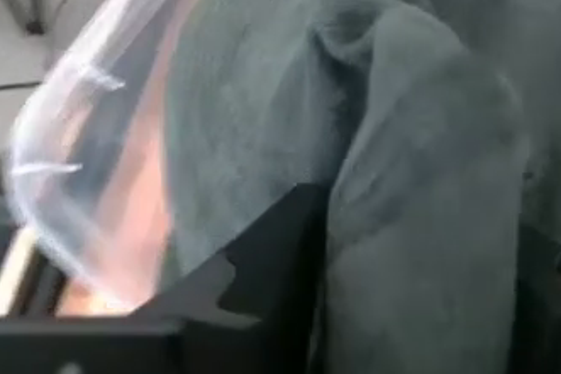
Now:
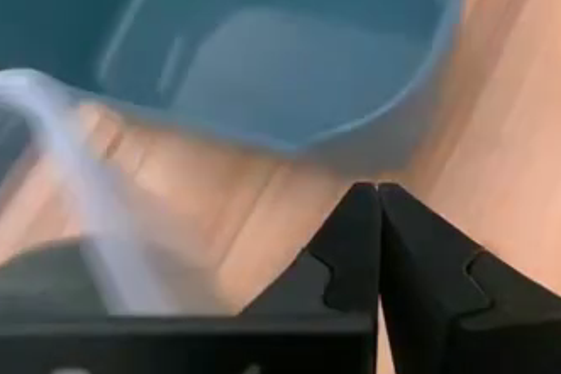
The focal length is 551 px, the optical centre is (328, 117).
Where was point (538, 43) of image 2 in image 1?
out of view
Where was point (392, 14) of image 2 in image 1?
out of view
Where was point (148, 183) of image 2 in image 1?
out of view
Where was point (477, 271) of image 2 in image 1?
on the gripper
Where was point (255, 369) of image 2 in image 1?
on the gripper
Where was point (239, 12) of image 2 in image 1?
out of view
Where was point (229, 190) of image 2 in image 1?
out of view
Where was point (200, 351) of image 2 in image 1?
on the gripper
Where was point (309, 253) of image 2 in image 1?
on the gripper
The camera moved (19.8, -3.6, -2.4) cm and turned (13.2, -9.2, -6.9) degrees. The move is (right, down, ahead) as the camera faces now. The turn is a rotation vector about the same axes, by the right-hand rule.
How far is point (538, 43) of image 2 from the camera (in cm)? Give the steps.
Same point in image 1: out of view, so can't triangulate
Estimated depth: about 33.7 cm
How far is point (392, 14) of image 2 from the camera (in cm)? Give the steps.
Same point in image 1: out of view, so can't triangulate
Estimated depth: about 36.4 cm
